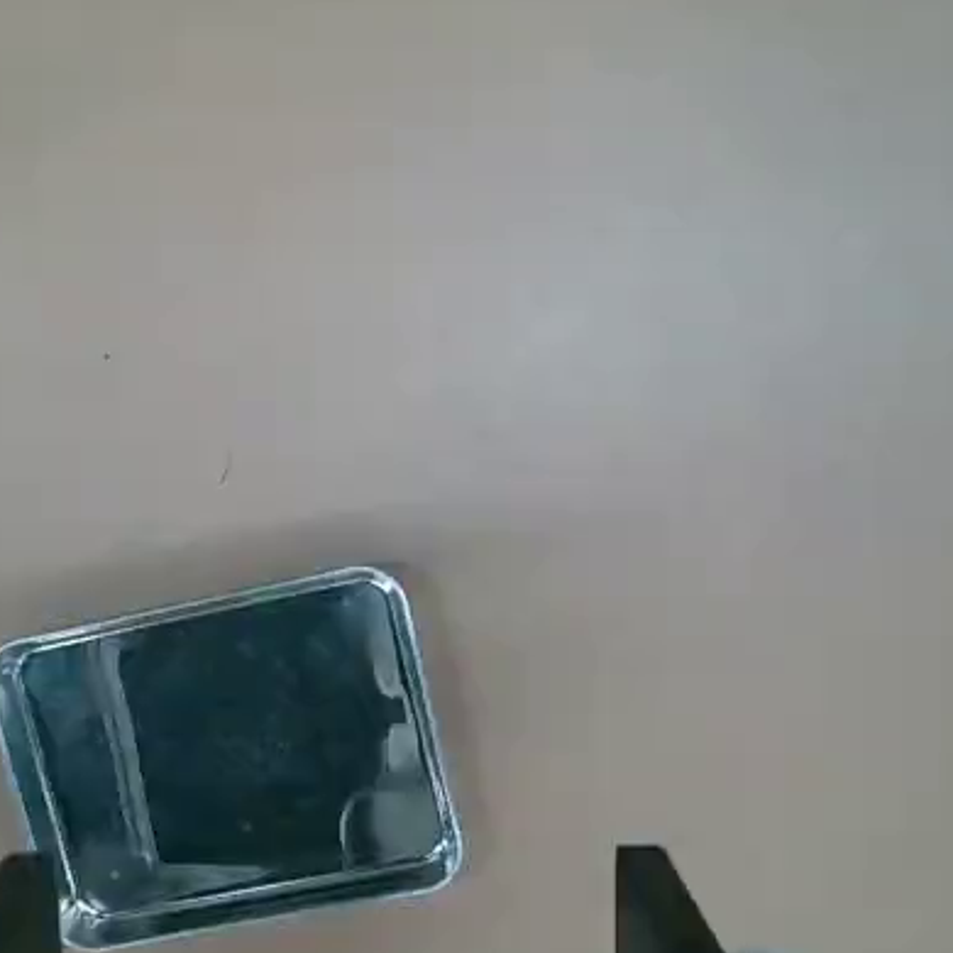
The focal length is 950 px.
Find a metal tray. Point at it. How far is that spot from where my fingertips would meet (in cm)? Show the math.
Where the fingertips would meet: at (344, 853), depth ≈ 15.6 cm
Metal tray: at (228, 756), depth ≈ 58.6 cm
Ahead = object depth − fingertip depth = 58.6 − 15.6 = 43.0 cm
Right of the fingertips ≈ -9.6 cm
Down from the fingertips ≈ 9.0 cm
Straight-line distance = √(ahead² + right² + down²) = √(43.0² + (-9.6)² + 9.0²) = 45.0 cm
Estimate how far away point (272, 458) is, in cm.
56.8
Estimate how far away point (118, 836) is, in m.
0.596
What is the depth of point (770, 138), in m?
0.527
